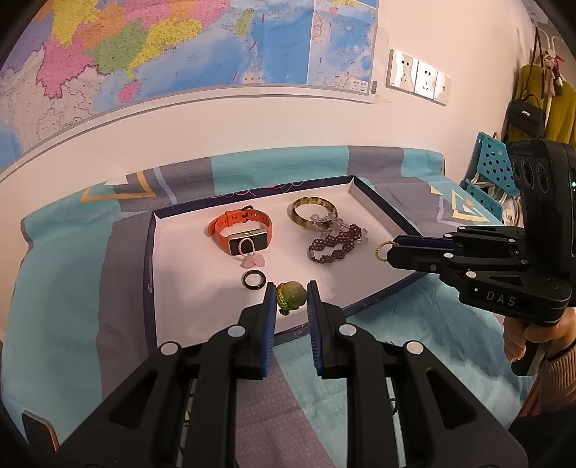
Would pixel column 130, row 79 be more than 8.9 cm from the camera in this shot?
yes
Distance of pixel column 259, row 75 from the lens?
Around 26.9 cm.
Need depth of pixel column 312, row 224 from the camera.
26.6 cm from the camera.
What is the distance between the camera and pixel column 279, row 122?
I'd estimate 33.3 cm.
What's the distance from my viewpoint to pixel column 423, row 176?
Pixel column 423, row 176 sits about 44.9 cm away.
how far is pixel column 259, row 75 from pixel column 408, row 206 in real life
Best guess: 31.8 cm.
